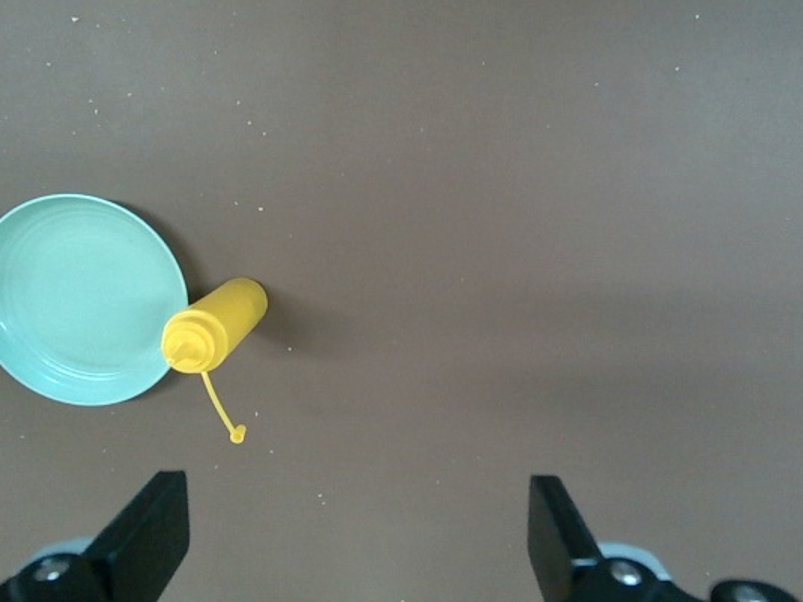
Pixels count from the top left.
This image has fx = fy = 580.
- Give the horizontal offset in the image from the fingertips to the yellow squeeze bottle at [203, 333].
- 12.6 cm left.
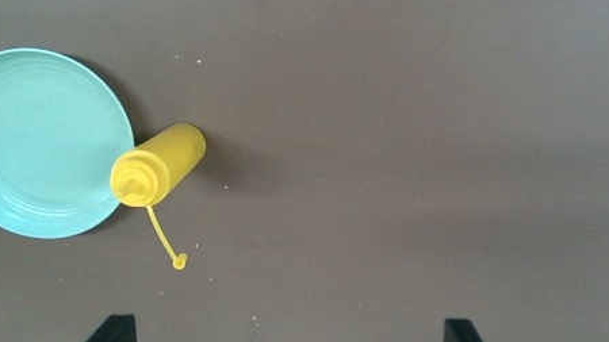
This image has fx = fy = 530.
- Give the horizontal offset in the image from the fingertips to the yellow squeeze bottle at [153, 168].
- 12.5 cm left.
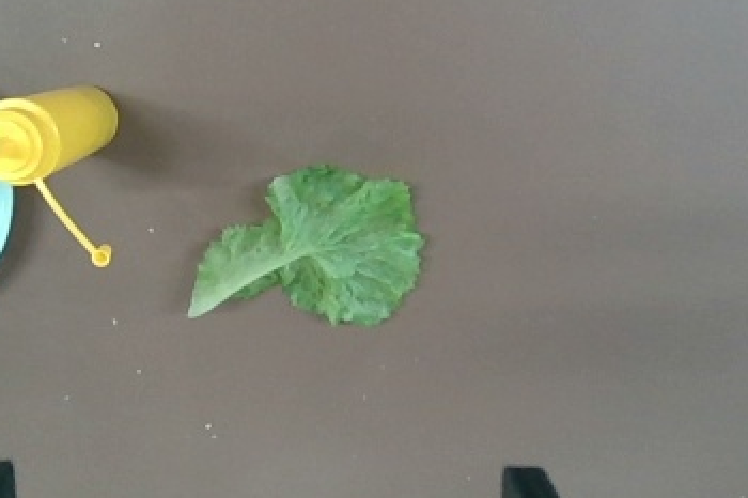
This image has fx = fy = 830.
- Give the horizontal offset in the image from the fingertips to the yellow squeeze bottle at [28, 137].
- 14.1 cm left.
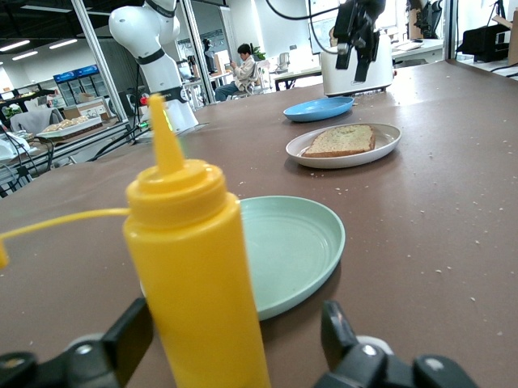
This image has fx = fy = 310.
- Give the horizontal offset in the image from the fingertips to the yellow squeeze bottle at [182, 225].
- 1.6 cm left.
